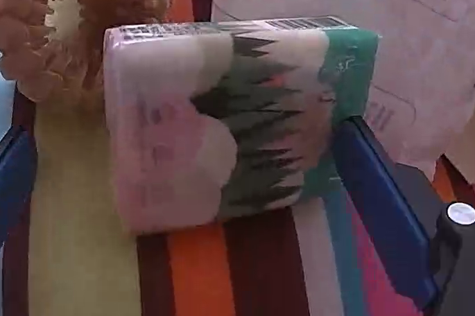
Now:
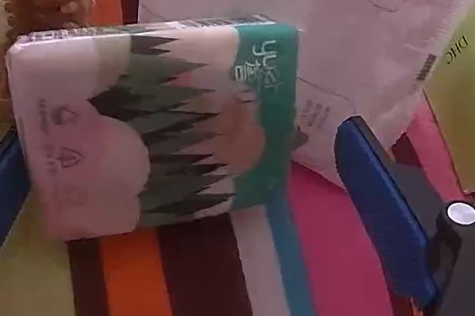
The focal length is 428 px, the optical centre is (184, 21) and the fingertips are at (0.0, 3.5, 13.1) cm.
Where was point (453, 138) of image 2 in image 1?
out of view
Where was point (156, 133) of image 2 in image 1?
[245, 130]
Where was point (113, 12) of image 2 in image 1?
[185, 8]
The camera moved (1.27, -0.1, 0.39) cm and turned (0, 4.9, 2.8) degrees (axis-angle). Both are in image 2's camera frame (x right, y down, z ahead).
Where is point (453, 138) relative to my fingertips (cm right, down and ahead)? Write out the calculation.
In image 1: out of view, so can't triangulate
Depth: about 15.8 cm
Right of the camera: about 12.0 cm
Down from the camera: about 5.3 cm
Offset = (right, down, depth) - fingertips = (12.0, 5.3, 15.8) - (0.0, 3.5, 13.1) = (12.0, 1.8, 2.7) cm
Would closing now pinch that exact spot? no
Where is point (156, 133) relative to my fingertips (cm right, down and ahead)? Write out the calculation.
In image 1: (245, 130)
Lens distortion: small
With the camera's turn undone = (245, 130) rotated by (0, -4.9, -2.8) degrees = (213, 127)
Shift in x = 213 - 156 = 57 px
Pixels from centre = 213 - 184 = 29 px
Depth = (focal length * move right - pixels from centre * move ahead) / shift = (428 * 1.27 - 29 * 0.39) / 57 = (543.56 - 11.31) / 57 = 532.25 / 57 = 9.3 cm
Right of the camera = (x - centre x) * depth / focal length = (156 - 184) * 9.3 / 428 = -0.6 cm
Down from the camera = (y - centre y) * depth / focal length = (133 - 21) * 9.3 / 428 = 2.4 cm
Offset = (right, down, depth) - fingertips = (-0.6, 2.4, 9.3) - (0.0, 3.5, 13.1) = (-0.6, -1.1, -3.8) cm
Would closing now pinch that exact spot? no
